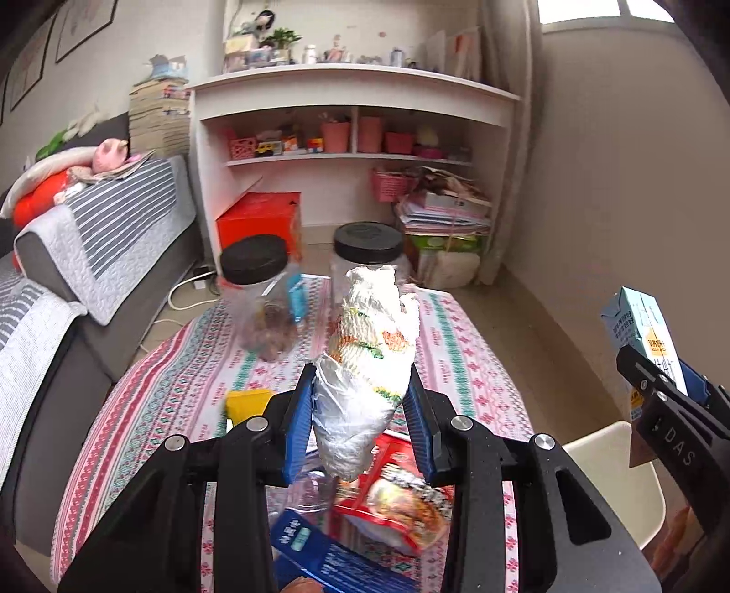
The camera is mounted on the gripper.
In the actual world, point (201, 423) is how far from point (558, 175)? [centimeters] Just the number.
107
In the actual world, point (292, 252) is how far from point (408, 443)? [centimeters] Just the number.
83
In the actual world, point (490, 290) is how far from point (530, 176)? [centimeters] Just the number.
47
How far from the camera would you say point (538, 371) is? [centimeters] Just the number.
69
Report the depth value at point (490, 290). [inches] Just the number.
40
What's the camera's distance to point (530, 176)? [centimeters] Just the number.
80
